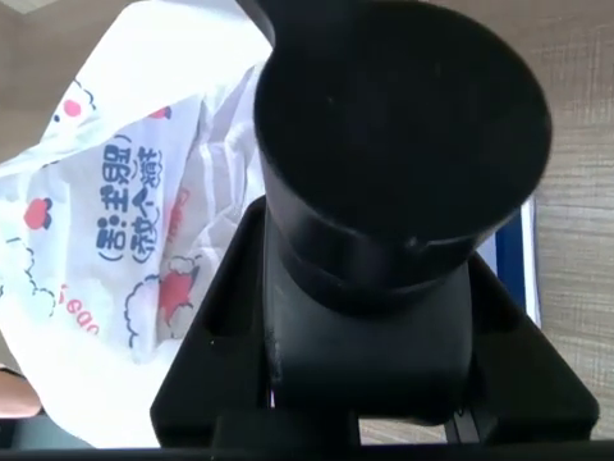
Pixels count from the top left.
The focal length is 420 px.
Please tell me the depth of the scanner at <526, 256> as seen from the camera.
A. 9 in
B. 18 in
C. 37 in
A
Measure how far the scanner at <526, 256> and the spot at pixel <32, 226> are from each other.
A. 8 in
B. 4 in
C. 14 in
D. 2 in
C
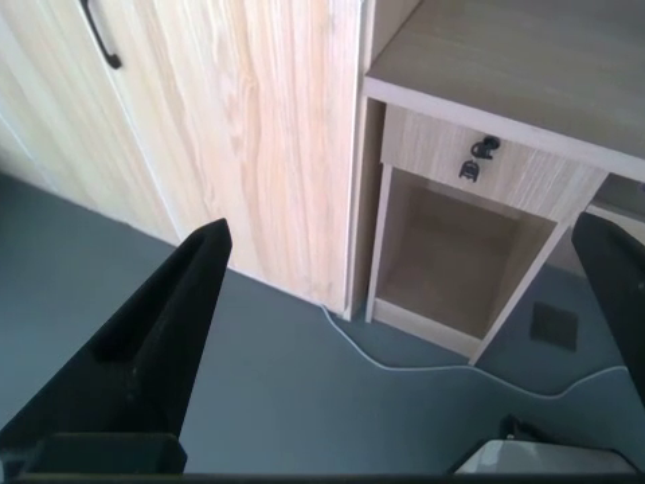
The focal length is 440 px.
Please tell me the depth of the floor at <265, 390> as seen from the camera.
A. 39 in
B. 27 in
A
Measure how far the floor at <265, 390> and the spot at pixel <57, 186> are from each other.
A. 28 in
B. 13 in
A
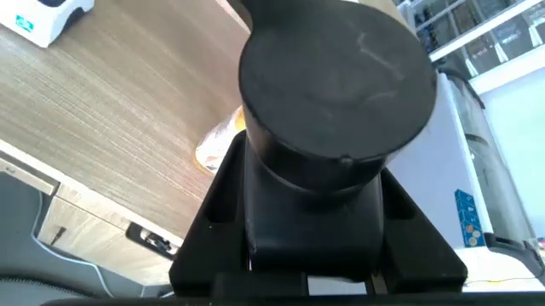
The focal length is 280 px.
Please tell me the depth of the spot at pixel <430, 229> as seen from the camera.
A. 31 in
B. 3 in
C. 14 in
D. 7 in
B
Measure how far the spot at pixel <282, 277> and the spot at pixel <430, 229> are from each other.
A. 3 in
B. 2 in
B
